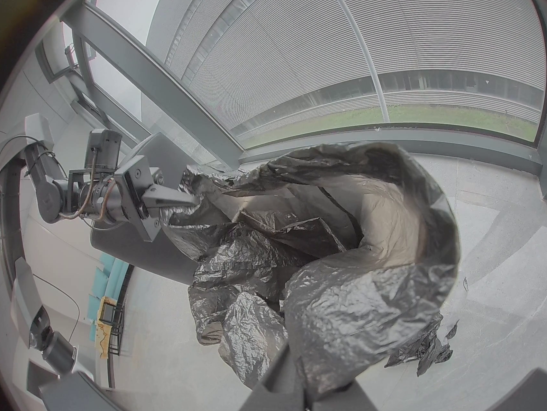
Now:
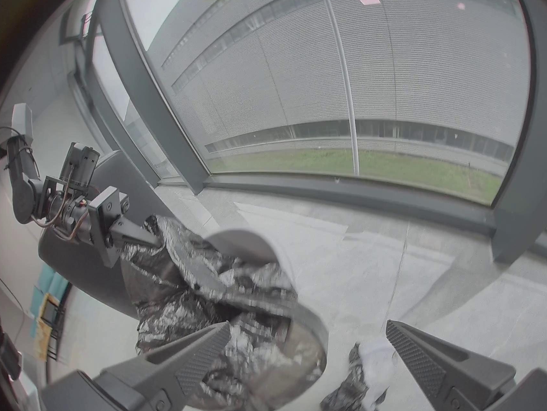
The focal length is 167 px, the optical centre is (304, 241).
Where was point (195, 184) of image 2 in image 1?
[231, 163]
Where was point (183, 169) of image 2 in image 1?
[217, 152]
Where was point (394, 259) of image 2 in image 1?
[449, 197]
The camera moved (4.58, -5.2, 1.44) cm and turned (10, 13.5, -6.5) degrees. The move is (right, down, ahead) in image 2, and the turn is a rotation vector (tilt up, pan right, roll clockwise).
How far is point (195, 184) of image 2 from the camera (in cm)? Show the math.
Same point in image 1: (231, 163)
Lens distortion: too large to triangulate
Estimated depth ≈ 93.3 cm
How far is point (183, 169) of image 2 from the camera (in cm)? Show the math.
Same point in image 1: (217, 152)
Lens distortion: too large to triangulate
Estimated depth ≈ 84.7 cm
